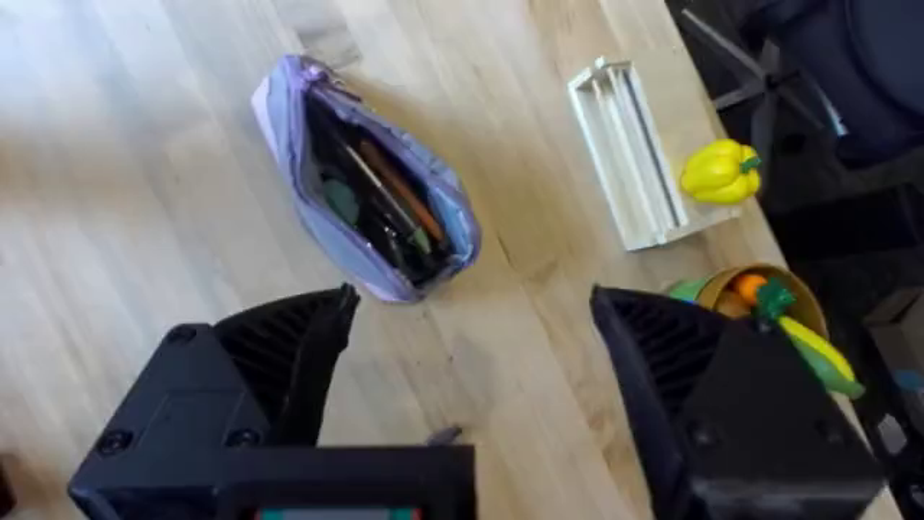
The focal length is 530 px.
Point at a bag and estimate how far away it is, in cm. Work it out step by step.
Position in the image: (367, 182)
Edge pixels: (262, 85), (452, 275)
Size in pixels = √((452 - 262)² + (275 - 85)²) = 269 px
Physical size ≈ 20.8 cm
Distance = focal length × physical size / size in pixels = 530 × 20.8 / 269 = 41.0 cm
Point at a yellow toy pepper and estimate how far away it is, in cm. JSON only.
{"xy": [721, 171], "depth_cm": 46.8}
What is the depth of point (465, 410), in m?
0.47
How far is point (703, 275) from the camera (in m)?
0.58
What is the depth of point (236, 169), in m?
0.43
